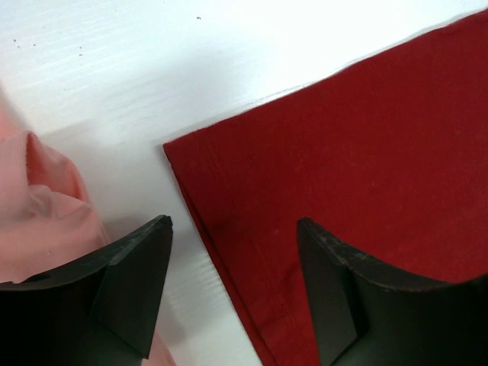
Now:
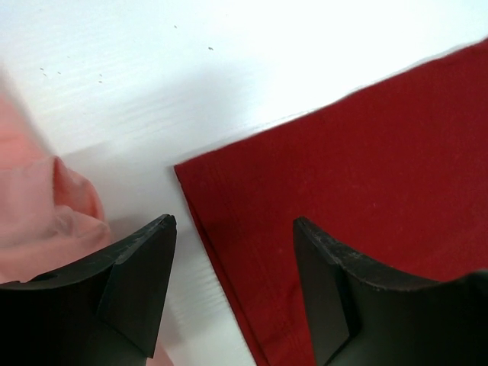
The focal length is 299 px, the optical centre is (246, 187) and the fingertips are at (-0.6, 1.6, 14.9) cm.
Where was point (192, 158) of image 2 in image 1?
[182, 136]
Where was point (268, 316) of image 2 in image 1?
[266, 299]
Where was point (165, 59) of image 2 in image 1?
[150, 31]
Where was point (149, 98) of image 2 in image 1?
[134, 73]
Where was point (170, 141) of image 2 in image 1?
[158, 118]
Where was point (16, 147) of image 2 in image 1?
out of view
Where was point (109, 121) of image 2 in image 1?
[92, 98]
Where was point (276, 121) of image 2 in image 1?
[270, 96]
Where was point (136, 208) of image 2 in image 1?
[124, 191]
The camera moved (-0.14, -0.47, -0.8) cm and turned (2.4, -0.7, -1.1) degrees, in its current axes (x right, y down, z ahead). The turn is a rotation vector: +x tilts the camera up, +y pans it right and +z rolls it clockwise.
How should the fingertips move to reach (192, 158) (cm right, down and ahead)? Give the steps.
Match in image 1: (182, 136)
Lens distortion: small
With the camera's turn undone = (182, 136) rotated by (-2.4, 0.7, 1.1) degrees = (187, 148)
Shift in y = 148 − 158 = -10 px
Pixels from centre = 148 − 187 = -39 px
Depth = (focal length × move down − pixels from centre × move ahead) ÷ shift = (299 × (-0.47) − (-39) × (-0.8)) ÷ (-10) = (-140.53 − 31.2) ÷ (-10) = -171.73 ÷ (-10) = 17.2 cm
Right of the camera = (x − centre x) × depth ÷ focal length = (192 − 246) × 17.2 ÷ 299 = -3.1 cm
Down from the camera = (y − centre y) × depth ÷ focal length = (158 − 187) × 17.2 ÷ 299 = -1.7 cm
Offset = (right, down, depth) − fingertips = (-3.1, -1.7, 17.2) − (-0.6, 1.6, 14.9) = (-2.5, -3.3, 2.3) cm
If I closed now, would that point be between the fingertips? no
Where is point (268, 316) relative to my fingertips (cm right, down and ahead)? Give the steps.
Match in image 1: (266, 299)
Lens distortion: small
With the camera's turn undone = (266, 299) rotated by (-2.4, 0.7, 1.1) degrees = (268, 314)
Shift in y = 314 − 316 = -2 px, too small to triangulate
Depth by eye ≈ 19.4 cm
Right of the camera = (x − centre x) × depth ÷ focal length = (268 − 246) × 19.4 ÷ 299 = 1.4 cm
Down from the camera = (y − centre y) × depth ÷ focal length = (316 − 187) × 19.4 ÷ 299 = 8.4 cm
Offset = (right, down, depth) − fingertips = (1.4, 8.4, 19.4) − (-0.6, 1.6, 14.9) = (2.0, 6.8, 4.5) cm
If I closed now, would that point be between the fingertips? no
